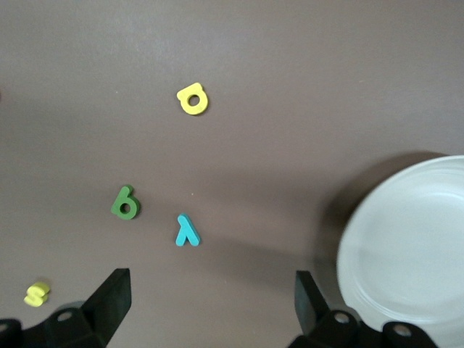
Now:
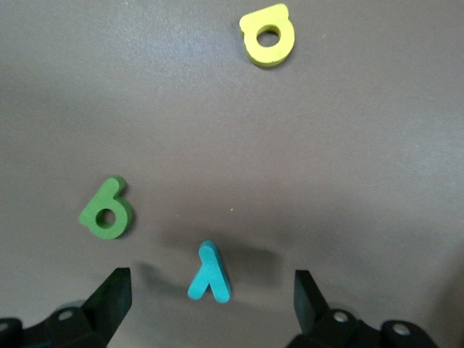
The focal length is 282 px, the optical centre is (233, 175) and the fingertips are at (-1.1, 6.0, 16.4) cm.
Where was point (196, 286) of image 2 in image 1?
[179, 238]
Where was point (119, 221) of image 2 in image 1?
[132, 209]
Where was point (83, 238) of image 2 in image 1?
[114, 221]
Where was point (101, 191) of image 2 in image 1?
[120, 194]
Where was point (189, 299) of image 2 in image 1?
[177, 246]
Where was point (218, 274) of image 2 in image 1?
[191, 231]
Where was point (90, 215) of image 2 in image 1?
[116, 208]
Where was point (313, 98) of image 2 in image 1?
[224, 129]
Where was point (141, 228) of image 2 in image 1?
[145, 211]
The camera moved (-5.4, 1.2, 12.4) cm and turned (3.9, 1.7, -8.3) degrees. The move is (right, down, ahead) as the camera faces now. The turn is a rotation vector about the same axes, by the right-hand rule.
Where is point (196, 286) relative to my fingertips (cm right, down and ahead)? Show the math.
Same point in image 1: (179, 238)
Lens distortion: small
Corrected for the turn = (179, 238) rotated by (-3.9, -1.7, 8.3) degrees = (159, 250)
Shift in x = 159 - 196 = -37 px
Pixels from centre = 159 - 233 = -74 px
Depth = (focal length · move right - pixels from centre · move ahead) / shift = (282 · (-5.4) - (-74) · 12.4) / (-37) = (-1522.8 - (-917.6)) / (-37) = -605.2 / (-37) = 16.4 cm
Right of the camera = (x - centre x) · depth / focal length = (196 - 233) · 16.4 / 282 = -2.2 cm
Down from the camera = (y - centre y) · depth / focal length = (286 - 175) · 16.4 / 282 = 6.5 cm
From the fingertips = (right, down, depth) - fingertips = (-2.2, 6.5, 16.4) - (-1.1, 6.0, 16.4) = (-1.1, 0.5, 0.0) cm
Between the fingers? yes
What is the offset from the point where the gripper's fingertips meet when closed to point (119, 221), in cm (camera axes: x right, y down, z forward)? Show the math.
Same point in image 1: (132, 209)
Lens distortion: small
Corrected for the turn = (132, 209) rotated by (-3.9, -1.7, 8.3) degrees = (116, 213)
Shift in y = 213 - 221 = -8 px, too small to triangulate
Depth by eye ≈ 15.1 cm
Right of the camera = (x - centre x) · depth / focal length = (119 - 233) · 15.1 / 282 = -6.1 cm
Down from the camera = (y - centre y) · depth / focal length = (221 - 175) · 15.1 / 282 = 2.5 cm
From the fingertips = (right, down, depth) - fingertips = (-6.1, 2.5, 15.1) - (-1.1, 6.0, 16.4) = (-5.0, -3.5, -1.3) cm
Between the fingers? no
